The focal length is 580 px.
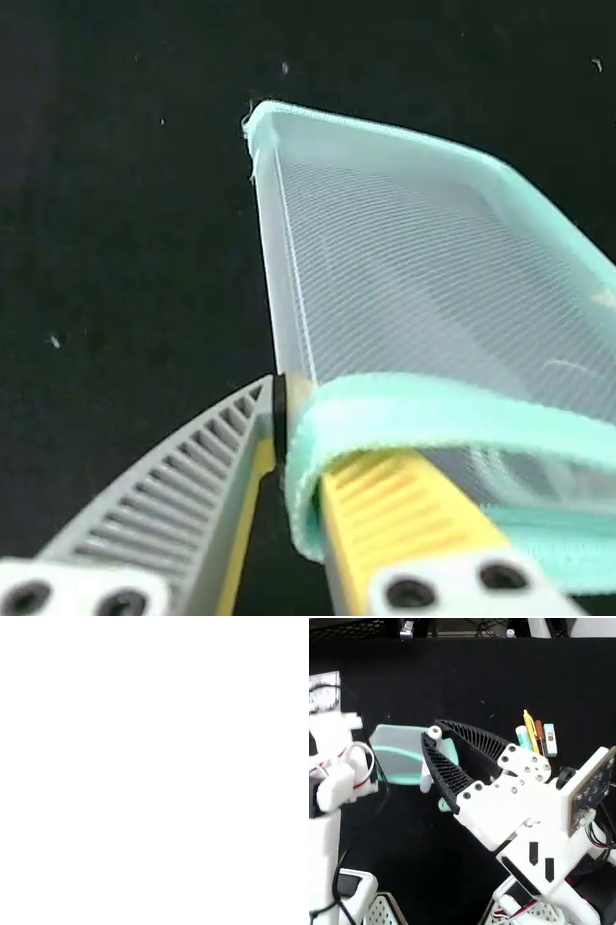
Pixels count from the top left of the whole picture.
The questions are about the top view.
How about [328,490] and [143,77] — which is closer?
[328,490]

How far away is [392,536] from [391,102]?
0.885 feet

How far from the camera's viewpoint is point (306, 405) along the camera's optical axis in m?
0.118

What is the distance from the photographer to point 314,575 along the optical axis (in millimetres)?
275

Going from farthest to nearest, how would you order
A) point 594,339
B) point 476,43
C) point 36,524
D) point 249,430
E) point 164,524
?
1. point 476,43
2. point 36,524
3. point 594,339
4. point 249,430
5. point 164,524

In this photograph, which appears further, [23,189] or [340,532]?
[23,189]

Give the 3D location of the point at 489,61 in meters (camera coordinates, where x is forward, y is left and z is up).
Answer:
(0.323, -0.101, 0.136)

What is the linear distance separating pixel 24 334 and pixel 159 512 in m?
0.210

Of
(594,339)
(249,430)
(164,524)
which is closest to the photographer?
(164,524)

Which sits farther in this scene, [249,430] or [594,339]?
[594,339]

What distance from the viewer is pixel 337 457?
102mm

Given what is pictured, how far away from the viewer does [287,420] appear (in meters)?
0.124

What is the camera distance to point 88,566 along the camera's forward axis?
0.254ft

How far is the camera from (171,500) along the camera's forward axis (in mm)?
92

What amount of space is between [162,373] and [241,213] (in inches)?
3.42

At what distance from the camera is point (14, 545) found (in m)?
0.256

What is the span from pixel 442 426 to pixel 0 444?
22.7cm

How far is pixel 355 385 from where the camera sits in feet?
0.386

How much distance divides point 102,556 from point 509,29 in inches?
13.50

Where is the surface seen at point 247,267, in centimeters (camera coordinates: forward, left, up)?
(28.9, 3.0, 2.0)

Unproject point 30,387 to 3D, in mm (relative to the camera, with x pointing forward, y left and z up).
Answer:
(266, 125, -36)

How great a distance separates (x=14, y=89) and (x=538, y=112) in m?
0.273

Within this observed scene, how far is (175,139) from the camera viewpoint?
0.291 meters
